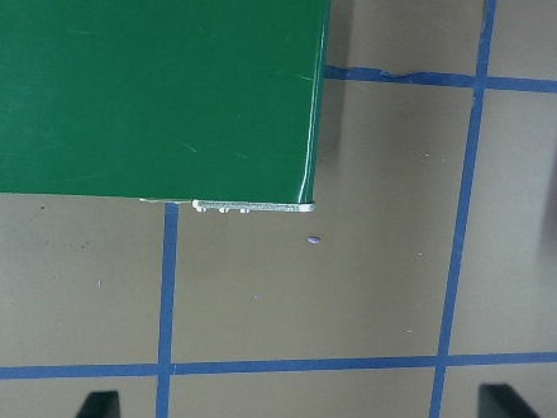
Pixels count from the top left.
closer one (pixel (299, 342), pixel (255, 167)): pixel (255, 167)
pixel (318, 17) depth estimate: 35 centimetres
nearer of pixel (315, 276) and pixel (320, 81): pixel (320, 81)
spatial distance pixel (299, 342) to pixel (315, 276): 6 centimetres
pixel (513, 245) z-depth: 51 centimetres
